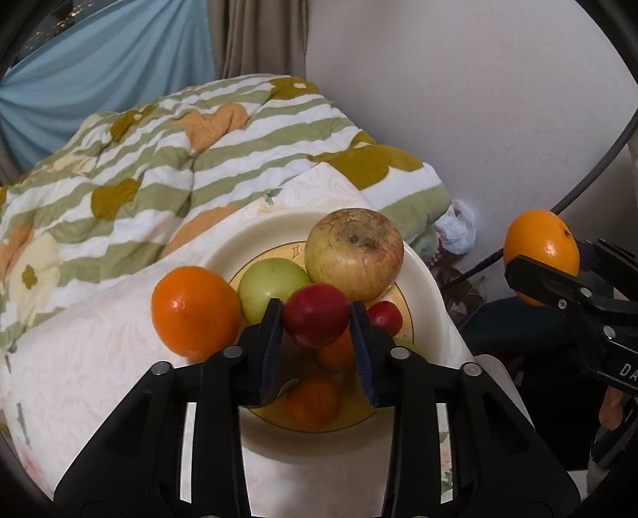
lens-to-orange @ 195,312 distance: 5 in
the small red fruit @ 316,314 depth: 4 in
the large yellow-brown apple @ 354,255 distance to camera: 6 in
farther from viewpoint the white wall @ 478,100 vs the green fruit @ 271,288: The white wall
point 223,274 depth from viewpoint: 7 in
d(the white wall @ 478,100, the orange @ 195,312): 27 in
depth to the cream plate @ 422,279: 7 in
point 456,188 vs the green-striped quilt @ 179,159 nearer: The green-striped quilt @ 179,159
